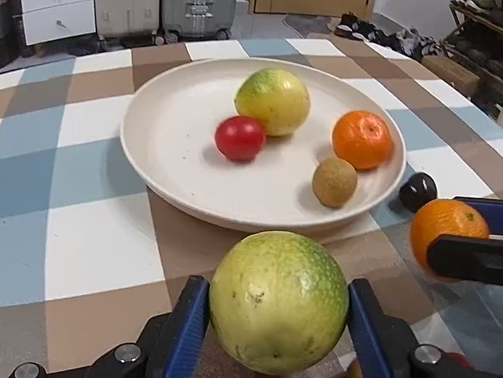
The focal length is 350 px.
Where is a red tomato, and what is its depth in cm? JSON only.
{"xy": [240, 138], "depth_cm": 22.0}
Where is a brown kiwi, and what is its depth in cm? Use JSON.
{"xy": [334, 181], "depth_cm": 20.3}
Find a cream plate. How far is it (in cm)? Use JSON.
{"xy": [167, 132], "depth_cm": 24.6}
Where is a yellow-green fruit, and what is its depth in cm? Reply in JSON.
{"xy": [273, 101], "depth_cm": 22.9}
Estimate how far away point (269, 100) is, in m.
0.229
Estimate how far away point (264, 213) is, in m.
0.208
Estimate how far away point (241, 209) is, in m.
0.208
